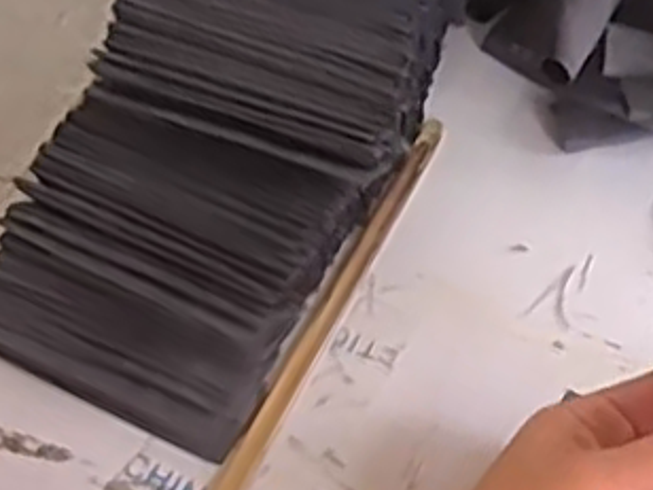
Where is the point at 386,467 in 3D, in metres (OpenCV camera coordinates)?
(0.030, 0.110, 0.589)

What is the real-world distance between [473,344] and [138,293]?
0.172 m

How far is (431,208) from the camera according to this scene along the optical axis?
2.196 ft

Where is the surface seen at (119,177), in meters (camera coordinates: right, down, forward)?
(-0.103, -0.034, 0.630)

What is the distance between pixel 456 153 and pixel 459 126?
0.020 m

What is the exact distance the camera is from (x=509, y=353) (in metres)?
0.618

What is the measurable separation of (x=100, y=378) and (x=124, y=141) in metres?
0.121

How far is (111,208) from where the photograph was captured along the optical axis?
2.057 feet

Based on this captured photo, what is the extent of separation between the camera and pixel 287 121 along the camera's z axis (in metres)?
0.607

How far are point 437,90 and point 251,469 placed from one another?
0.257 metres

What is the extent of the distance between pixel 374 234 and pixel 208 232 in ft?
0.318

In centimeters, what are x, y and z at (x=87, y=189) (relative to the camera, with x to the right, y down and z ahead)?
(-11.9, -2.7, 63.2)

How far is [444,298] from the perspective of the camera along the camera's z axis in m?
0.641

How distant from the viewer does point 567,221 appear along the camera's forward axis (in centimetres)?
65.8

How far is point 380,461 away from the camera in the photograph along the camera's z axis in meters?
0.591

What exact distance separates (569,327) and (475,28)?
0.674 ft

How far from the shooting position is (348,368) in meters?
0.617

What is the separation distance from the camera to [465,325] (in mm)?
631
